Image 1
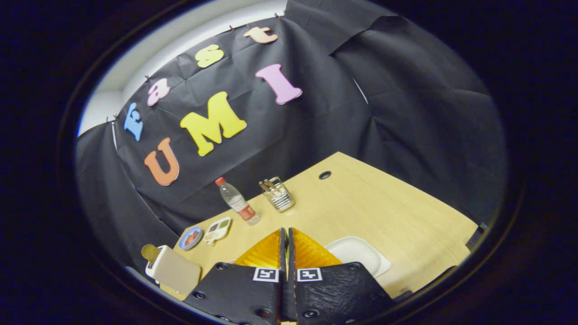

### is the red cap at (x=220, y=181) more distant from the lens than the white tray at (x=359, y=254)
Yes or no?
Yes.

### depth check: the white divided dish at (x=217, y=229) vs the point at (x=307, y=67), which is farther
Looks like the point at (x=307, y=67).

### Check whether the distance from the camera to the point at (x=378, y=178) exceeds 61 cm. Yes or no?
No.

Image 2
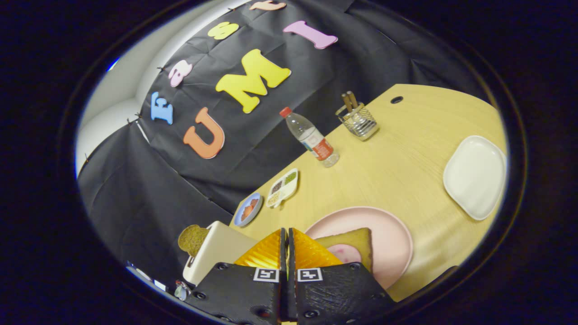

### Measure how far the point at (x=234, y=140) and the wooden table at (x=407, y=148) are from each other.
Around 82.5 cm.

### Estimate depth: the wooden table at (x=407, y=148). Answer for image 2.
The depth is 25.6 cm.

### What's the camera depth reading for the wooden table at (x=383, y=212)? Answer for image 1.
27.8 cm.

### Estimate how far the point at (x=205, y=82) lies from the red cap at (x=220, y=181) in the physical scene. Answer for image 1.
It's about 75.0 cm.

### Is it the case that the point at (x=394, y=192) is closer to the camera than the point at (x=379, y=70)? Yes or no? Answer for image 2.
Yes.

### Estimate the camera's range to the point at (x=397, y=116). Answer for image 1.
About 58.7 cm from the camera.

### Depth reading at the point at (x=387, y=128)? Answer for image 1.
72.8 cm.

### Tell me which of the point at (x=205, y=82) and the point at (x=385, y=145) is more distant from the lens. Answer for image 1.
The more distant is the point at (x=385, y=145).

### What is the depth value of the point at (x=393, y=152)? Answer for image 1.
The point at (x=393, y=152) sits about 79.1 cm away.

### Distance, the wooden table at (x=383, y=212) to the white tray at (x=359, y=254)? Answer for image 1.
Somewhere around 13.6 cm.

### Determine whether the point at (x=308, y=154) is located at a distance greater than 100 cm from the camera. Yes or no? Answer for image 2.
No.

